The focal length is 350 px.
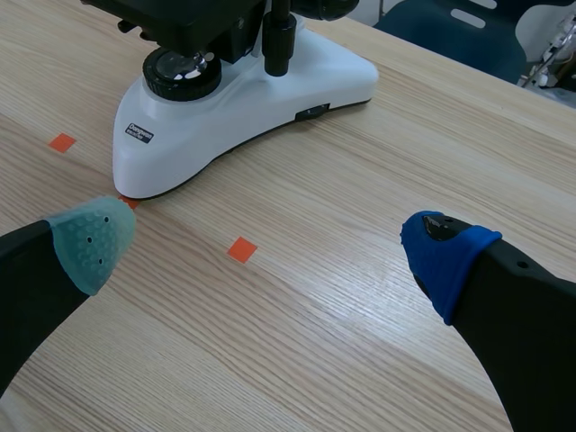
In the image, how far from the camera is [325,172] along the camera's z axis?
1.178ft

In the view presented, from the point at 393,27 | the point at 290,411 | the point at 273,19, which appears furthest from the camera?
the point at 393,27

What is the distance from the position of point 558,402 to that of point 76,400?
28.0 centimetres

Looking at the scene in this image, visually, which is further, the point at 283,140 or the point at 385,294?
the point at 283,140

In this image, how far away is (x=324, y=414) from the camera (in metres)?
0.249

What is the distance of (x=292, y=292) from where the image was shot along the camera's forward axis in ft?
0.958

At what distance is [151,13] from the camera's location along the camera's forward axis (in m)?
0.173

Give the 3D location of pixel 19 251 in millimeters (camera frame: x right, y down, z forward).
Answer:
(-60, 8, 76)

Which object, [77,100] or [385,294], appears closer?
[385,294]

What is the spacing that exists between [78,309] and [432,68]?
0.479 metres

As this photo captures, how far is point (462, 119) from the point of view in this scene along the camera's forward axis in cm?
41.9

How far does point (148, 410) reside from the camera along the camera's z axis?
9.43 inches

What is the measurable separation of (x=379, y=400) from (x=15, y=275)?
0.252m

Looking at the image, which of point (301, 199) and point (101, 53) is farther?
point (101, 53)

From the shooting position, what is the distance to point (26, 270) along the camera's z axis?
78mm

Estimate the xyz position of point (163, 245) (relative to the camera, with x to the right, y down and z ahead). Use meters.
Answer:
(-0.112, 0.027, 0.302)

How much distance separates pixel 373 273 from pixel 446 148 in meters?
0.183

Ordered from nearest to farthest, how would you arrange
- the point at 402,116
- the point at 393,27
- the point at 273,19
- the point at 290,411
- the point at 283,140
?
1. the point at 290,411
2. the point at 273,19
3. the point at 283,140
4. the point at 402,116
5. the point at 393,27

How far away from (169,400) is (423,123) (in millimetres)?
374

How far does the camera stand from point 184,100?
0.944 feet

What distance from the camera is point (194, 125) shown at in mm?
292

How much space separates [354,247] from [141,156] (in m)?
0.197

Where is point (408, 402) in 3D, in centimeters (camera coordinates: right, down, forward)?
(8.5, 14.0, 25.8)
